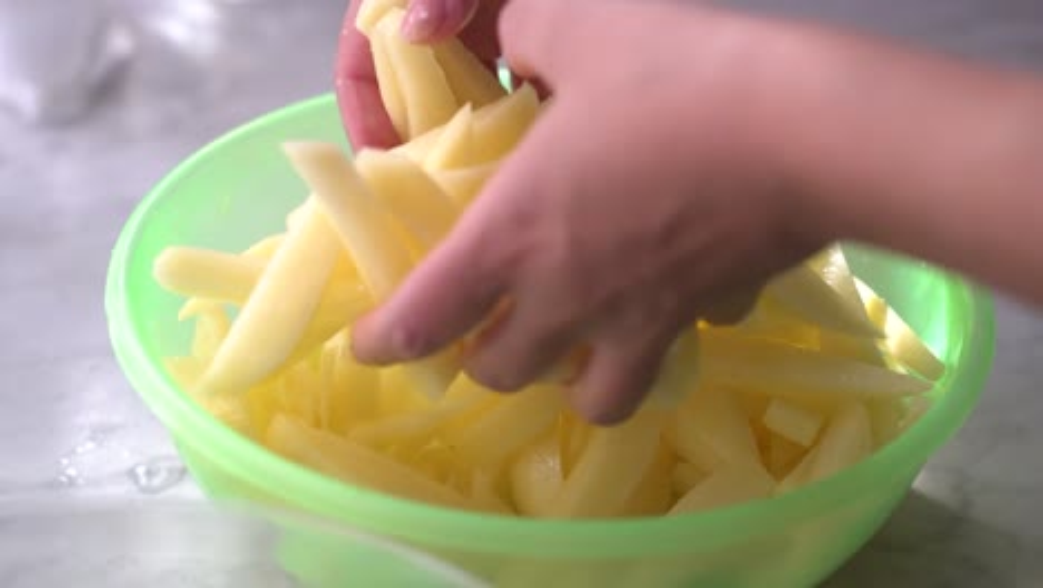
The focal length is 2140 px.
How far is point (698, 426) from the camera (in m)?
0.628
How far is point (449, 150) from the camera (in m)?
0.638
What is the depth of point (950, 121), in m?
0.494
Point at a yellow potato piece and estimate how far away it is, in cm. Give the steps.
Location: (366, 241)
Opposite edges: (313, 143), (446, 386)
Apparent span = √((446 - 313)² + (386 - 143)²) = 277 px
True span ≈ 7.7 cm
Depth = focal length · true span / apparent span = 2140 · 7.7 / 277 = 59.5 cm
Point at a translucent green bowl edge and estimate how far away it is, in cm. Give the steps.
Location: (527, 531)
Opposite edges: (132, 384), (921, 464)
Apparent span = √((921 - 132)² + (464 - 384)²) = 793 px
True span ≈ 21.7 cm
Depth = focal length · true span / apparent span = 2140 · 21.7 / 793 = 58.6 cm
